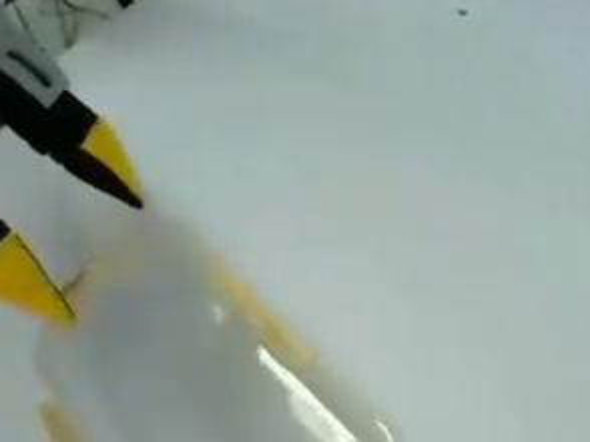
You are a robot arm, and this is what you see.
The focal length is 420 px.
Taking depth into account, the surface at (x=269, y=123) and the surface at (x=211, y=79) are 10.7 cm apart.
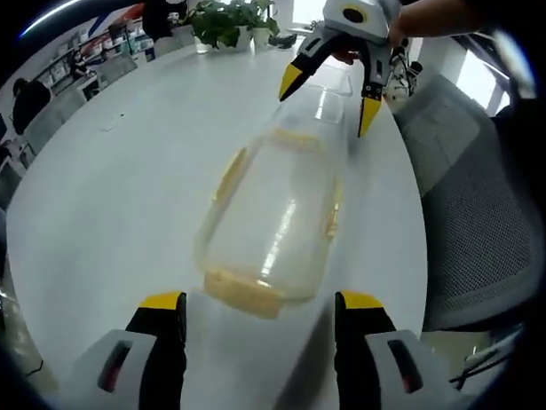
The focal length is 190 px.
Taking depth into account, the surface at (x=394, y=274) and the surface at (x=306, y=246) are 9.5 cm apart.
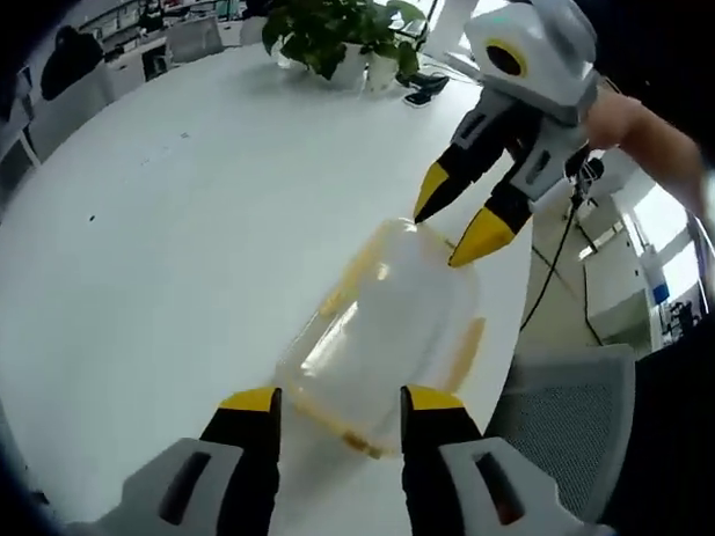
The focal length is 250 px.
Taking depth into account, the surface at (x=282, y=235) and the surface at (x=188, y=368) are 17.0 cm apart.
